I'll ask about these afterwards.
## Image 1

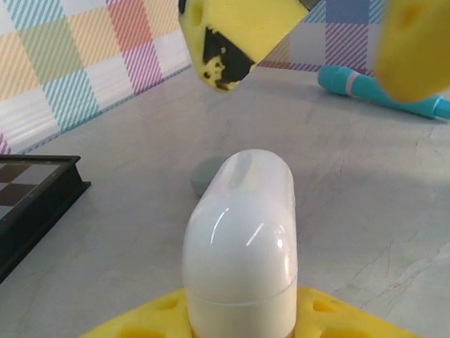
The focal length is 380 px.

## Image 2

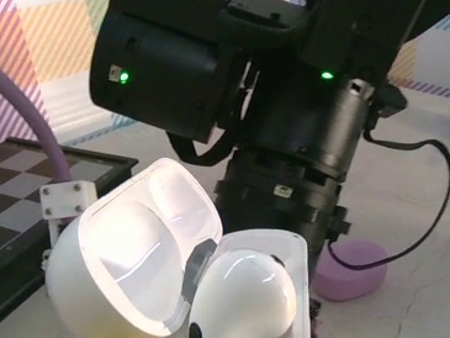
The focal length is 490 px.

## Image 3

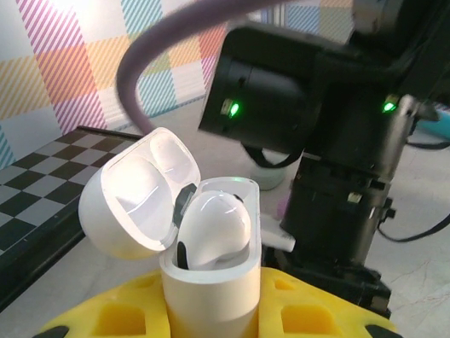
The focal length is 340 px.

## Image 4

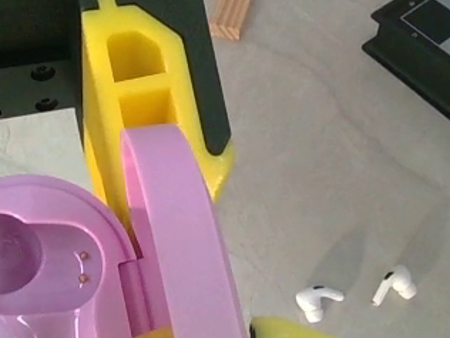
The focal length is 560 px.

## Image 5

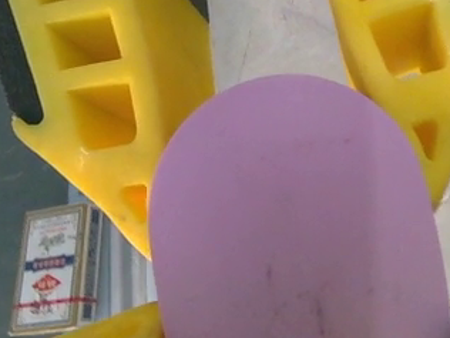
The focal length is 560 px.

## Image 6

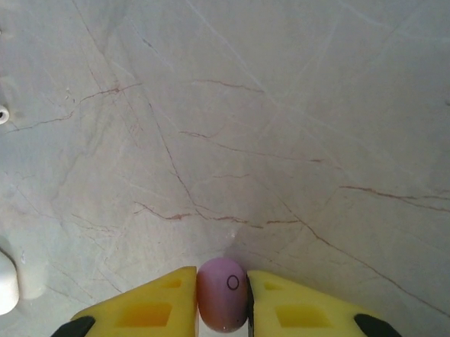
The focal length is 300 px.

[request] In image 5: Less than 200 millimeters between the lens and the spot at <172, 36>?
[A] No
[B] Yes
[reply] B
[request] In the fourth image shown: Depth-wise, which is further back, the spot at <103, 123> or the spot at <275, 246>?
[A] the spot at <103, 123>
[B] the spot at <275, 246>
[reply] B
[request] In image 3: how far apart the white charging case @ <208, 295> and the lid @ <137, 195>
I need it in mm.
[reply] 26 millimeters
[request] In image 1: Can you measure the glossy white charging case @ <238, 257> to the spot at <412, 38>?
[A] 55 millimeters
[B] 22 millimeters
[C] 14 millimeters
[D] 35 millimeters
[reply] A
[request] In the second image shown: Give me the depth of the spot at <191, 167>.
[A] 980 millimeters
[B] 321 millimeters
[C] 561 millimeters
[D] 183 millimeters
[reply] C
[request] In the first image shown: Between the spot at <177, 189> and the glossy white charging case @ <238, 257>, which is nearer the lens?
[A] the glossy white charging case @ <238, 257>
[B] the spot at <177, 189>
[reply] A
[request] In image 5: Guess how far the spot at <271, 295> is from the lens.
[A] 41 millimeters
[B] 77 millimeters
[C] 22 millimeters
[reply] B
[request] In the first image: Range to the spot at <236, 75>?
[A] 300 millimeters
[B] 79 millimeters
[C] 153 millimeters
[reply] C
